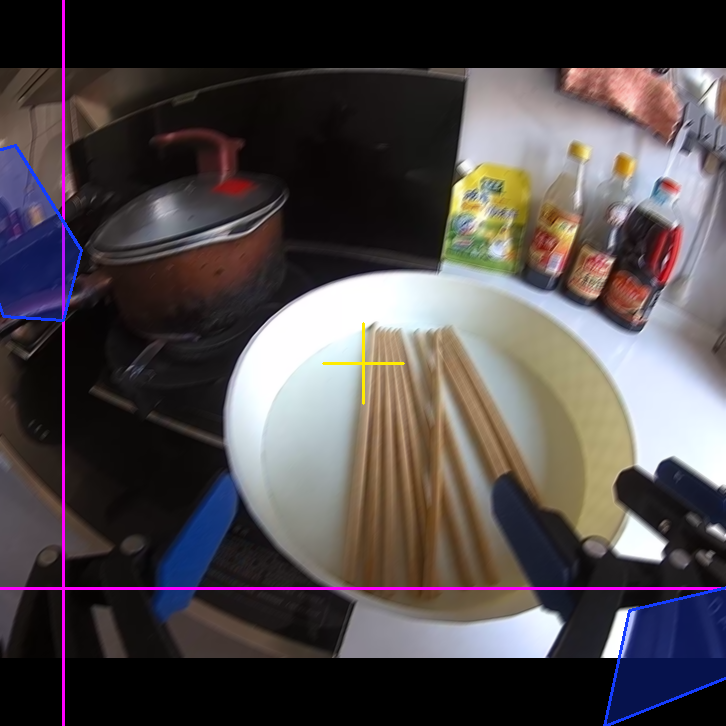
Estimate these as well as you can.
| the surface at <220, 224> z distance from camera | 8.5in. |
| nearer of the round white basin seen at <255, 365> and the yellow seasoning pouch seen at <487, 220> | The round white basin. |
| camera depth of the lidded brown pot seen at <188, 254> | 8.4in. |
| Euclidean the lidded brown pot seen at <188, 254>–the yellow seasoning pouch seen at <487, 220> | 17.4in. |
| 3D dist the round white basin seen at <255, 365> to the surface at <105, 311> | 14.4in. |
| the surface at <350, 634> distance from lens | 6.4in. |
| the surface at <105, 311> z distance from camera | 15.8in. |
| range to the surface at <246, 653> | 5.7in. |
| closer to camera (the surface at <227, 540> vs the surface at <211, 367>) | The surface at <227, 540>. |
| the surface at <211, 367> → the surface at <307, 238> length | 12.8in. |
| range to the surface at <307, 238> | 20.8in. |
